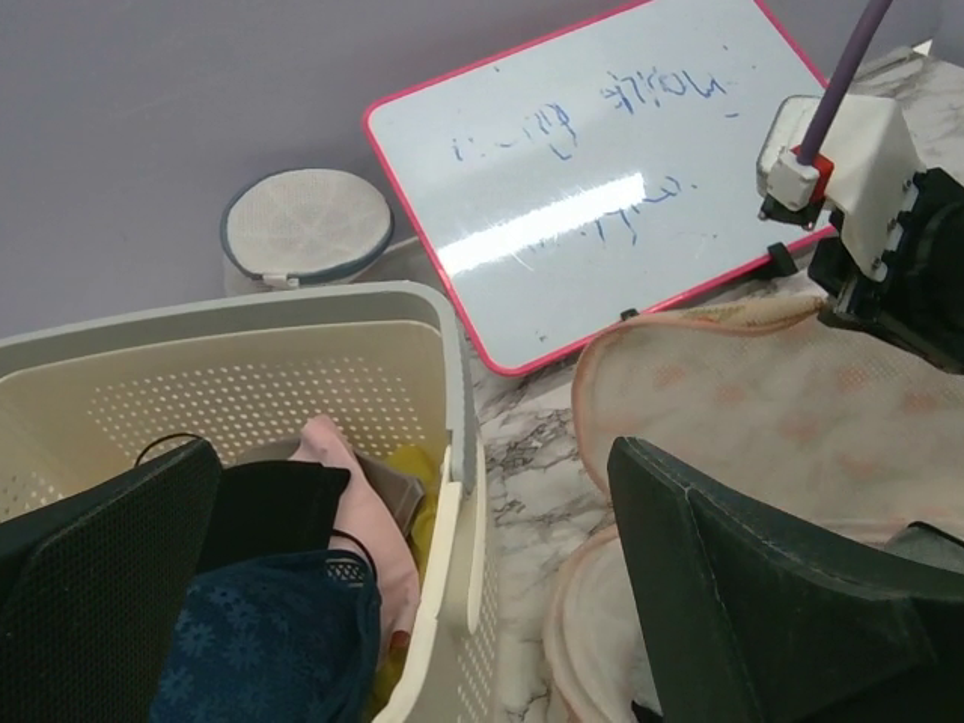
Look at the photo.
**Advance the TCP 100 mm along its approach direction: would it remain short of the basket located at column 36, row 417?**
Yes

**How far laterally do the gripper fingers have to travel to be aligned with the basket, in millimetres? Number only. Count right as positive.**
-292

